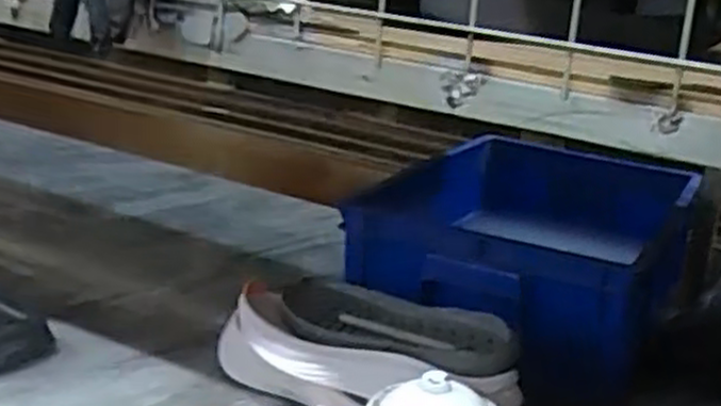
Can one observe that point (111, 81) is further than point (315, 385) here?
Yes

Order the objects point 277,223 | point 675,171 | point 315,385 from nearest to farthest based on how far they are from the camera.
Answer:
point 315,385 < point 675,171 < point 277,223

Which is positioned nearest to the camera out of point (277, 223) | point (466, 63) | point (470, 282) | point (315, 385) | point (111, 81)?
point (466, 63)

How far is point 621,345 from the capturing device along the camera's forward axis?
0.91 meters

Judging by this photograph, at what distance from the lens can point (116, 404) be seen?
2.833 feet

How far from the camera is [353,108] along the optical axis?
2840 mm

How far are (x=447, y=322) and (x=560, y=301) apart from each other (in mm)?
126

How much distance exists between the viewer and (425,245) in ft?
3.00

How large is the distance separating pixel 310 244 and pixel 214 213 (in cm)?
21.7

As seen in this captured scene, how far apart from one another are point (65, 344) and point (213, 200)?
1.755 feet

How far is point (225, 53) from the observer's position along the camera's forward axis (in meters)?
0.62

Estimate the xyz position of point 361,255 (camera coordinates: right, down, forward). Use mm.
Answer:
(5, 57, 938)

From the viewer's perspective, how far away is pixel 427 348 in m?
0.77

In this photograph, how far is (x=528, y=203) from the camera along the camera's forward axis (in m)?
1.22

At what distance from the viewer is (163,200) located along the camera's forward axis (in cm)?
150.5

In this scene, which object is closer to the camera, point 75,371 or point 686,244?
point 75,371

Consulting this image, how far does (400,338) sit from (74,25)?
382 mm

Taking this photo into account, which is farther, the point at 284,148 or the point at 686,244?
the point at 284,148

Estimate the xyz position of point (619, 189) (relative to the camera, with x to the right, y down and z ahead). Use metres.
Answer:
(0.382, -0.020, 1.193)

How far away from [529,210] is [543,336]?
14.75 inches

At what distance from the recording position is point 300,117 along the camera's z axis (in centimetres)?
277.1

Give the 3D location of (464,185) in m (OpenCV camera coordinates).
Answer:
(0.160, -0.025, 1.257)

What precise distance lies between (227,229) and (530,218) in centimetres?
49.3
